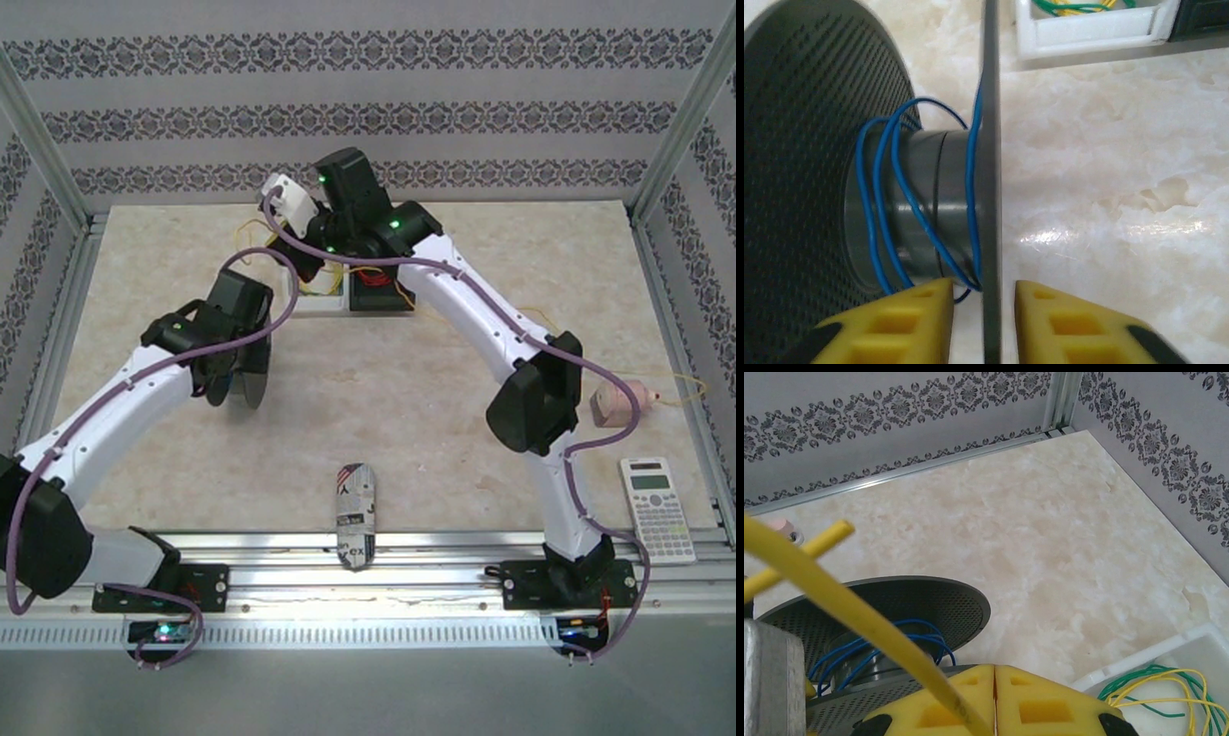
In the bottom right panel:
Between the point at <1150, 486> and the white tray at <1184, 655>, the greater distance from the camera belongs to the point at <1150, 486>.
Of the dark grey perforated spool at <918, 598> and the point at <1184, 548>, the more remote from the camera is the point at <1184, 548>.
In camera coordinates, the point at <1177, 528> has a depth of 470 mm.
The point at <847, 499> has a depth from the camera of 505 mm.
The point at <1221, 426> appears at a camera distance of 368 mm.
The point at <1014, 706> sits 67 mm from the camera.
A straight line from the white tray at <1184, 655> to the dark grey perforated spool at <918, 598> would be 276 mm long.
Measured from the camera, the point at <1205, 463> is 400 mm away.
